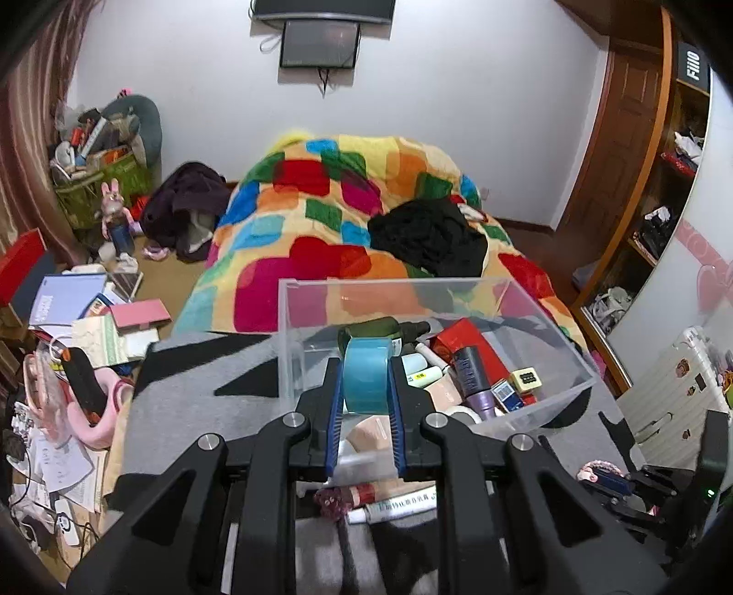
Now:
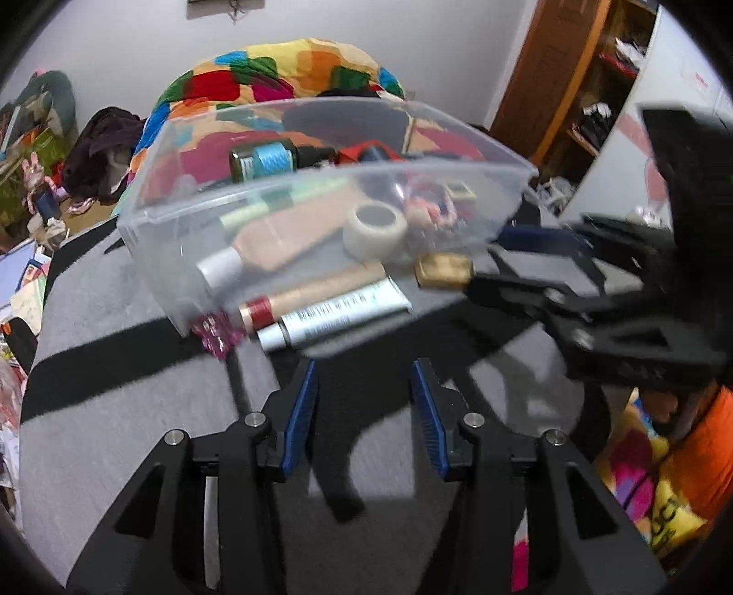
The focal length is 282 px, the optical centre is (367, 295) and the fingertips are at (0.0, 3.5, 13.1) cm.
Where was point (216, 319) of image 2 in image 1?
[334, 496]
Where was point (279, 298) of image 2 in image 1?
[381, 488]
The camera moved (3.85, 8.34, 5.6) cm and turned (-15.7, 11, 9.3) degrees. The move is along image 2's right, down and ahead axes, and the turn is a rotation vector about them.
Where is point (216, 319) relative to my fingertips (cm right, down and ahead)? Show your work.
Match in image 1: (334, 496)
Lens distortion: too large to triangulate
Estimated depth ~ 12.5 cm
Right of the camera ~ -7.4 cm
Down from the camera ~ 1.2 cm
From the fingertips = (right, down, depth) - fingertips = (-7.4, 1.2, 12.5) - (0.0, 3.5, 13.1) = (-7.4, -2.3, -0.6) cm
Would closing now pinch that exact spot? no
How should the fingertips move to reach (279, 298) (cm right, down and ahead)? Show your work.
Match in image 1: (381, 488)
Lens distortion: too large to triangulate
Estimated depth ~ 13.3 cm
Right of the camera ~ -4.3 cm
Down from the camera ~ 0.1 cm
From the fingertips = (right, down, depth) - fingertips = (-4.3, 0.1, 13.3) - (0.0, 3.5, 13.1) = (-4.3, -3.4, 0.2) cm
Would closing now pinch that exact spot? no
